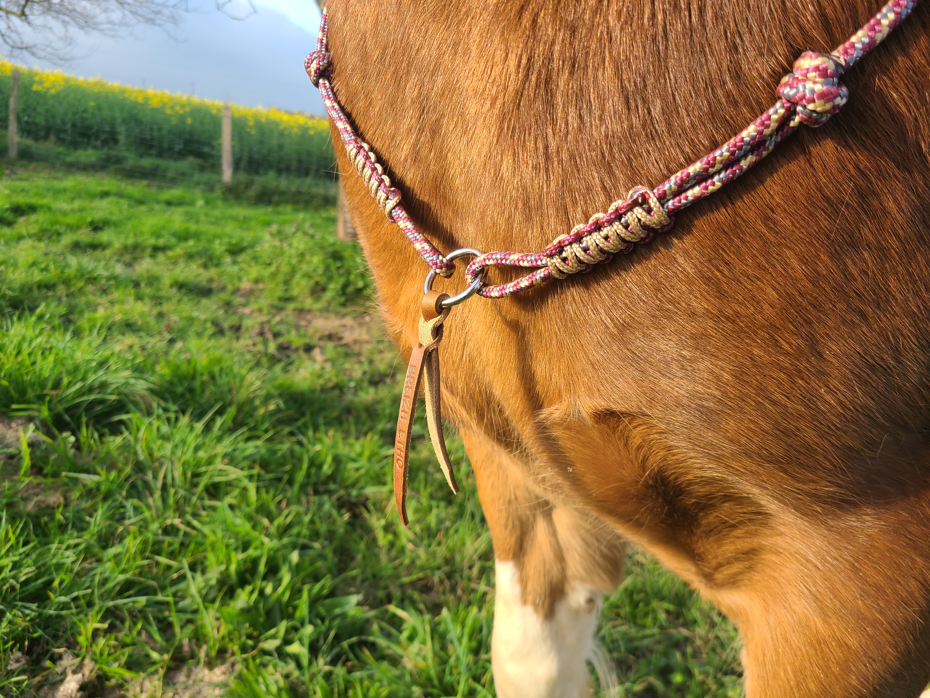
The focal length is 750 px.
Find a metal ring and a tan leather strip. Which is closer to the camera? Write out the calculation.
Metal ring: at (464, 292), depth ≈ 45.8 cm
Tan leather strip: at (405, 428), depth ≈ 51.5 cm
Compare the depths: 45.8 < 51.5
Closer to the camera: metal ring
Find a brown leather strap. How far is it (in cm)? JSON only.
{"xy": [431, 394], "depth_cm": 49.9}
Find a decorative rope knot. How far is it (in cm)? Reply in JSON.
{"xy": [608, 234], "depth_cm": 41.2}
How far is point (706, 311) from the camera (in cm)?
41.8
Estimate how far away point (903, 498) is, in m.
0.445
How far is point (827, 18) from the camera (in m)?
0.388
